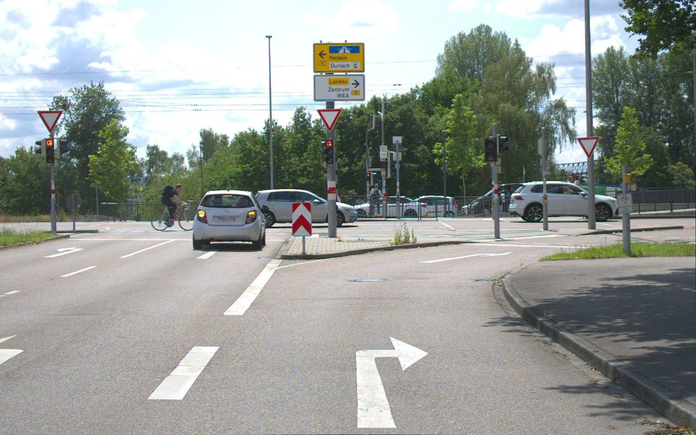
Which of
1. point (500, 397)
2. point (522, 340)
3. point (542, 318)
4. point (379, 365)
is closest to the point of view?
point (500, 397)

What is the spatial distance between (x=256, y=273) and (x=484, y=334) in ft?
32.3

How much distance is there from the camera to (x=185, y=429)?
7919mm

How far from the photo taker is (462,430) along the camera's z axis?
794 centimetres

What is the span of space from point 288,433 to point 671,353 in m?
4.18

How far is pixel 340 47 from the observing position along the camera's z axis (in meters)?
40.0

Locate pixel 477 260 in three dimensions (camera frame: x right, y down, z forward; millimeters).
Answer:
(2793, 1007, 26310)

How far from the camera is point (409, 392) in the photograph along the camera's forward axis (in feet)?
30.7

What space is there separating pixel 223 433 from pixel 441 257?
19865 millimetres

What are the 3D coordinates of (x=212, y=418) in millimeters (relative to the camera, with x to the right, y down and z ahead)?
(-893, 1367, 8310)

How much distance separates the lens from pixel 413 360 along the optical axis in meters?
11.1

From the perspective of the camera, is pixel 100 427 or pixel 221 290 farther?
pixel 221 290

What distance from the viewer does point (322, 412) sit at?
8500 mm

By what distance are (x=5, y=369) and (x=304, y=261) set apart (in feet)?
51.1

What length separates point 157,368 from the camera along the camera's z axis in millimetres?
10417

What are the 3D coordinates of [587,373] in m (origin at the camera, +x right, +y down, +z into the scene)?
(2.02, 1.33, 10.36)

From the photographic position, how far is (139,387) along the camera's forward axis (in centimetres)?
955

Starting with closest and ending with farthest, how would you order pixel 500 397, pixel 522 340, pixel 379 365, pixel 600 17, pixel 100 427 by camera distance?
1. pixel 100 427
2. pixel 500 397
3. pixel 379 365
4. pixel 522 340
5. pixel 600 17

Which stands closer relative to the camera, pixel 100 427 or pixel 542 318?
pixel 100 427

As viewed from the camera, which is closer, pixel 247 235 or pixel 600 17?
pixel 247 235

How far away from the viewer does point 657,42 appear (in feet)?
66.5

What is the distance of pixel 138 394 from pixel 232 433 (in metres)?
1.63

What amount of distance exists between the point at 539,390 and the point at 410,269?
13.9 metres
